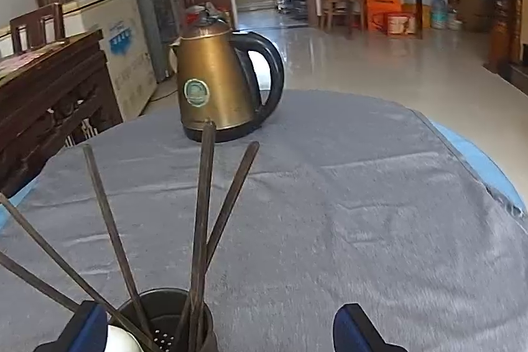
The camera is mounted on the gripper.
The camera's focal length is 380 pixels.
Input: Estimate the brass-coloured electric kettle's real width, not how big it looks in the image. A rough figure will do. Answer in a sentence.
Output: Width-wise, the brass-coloured electric kettle comes in at 19cm.
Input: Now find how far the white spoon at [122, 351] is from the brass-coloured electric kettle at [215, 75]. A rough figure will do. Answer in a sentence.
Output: The distance of the brass-coloured electric kettle at [215, 75] from the white spoon at [122, 351] is about 52cm.
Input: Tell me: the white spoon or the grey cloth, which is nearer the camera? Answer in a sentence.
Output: When the white spoon and the grey cloth are compared by distance to the camera, the closer is the white spoon.
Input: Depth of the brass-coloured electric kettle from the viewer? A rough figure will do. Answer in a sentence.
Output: The camera is separated from the brass-coloured electric kettle by 64cm.
